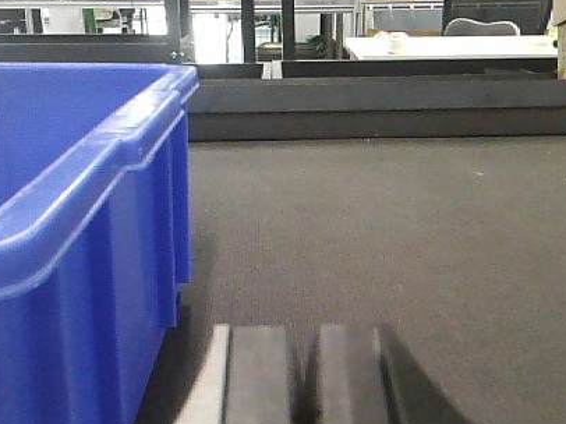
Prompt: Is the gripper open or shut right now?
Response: It looks nearly or fully closed.

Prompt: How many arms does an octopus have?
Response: Eight arms.

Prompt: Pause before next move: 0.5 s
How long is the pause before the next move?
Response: The pause before the next move is 0.5 s.

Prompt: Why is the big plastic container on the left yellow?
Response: It's blue, not yellow.

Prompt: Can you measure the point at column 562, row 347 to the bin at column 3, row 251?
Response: 36.8 centimeters

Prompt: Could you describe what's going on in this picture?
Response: A large plastic container stands on the left beside a broad, flat, dark surface that is mostly empty. The blurry tips of a gripper poke in from the bottom edge. Behind a dark rail at the far end, there are metal frames and a pale tabletop in a bright room.

